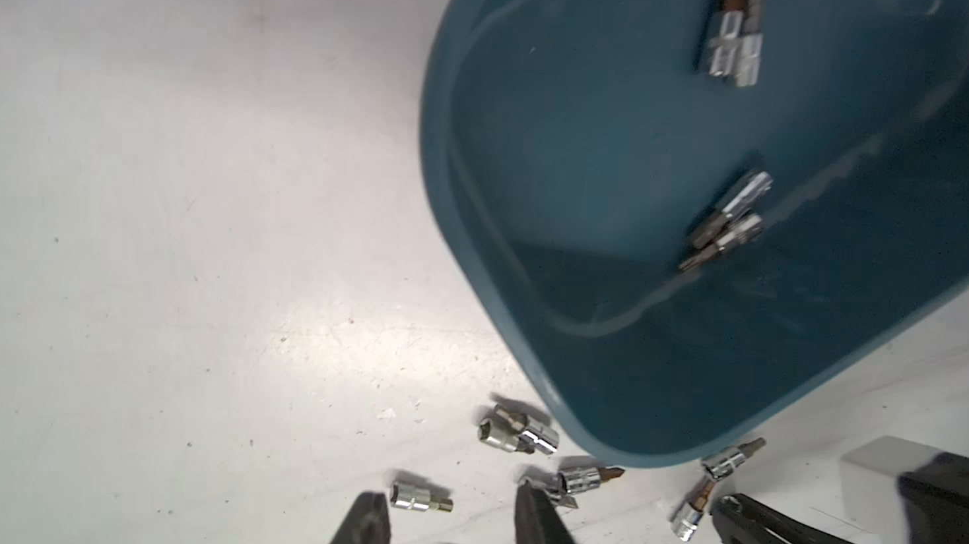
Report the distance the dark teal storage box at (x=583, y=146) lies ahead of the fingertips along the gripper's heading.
11.0 centimetres

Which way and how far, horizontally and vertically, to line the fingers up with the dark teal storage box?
6.1 centimetres right; 4.5 centimetres up

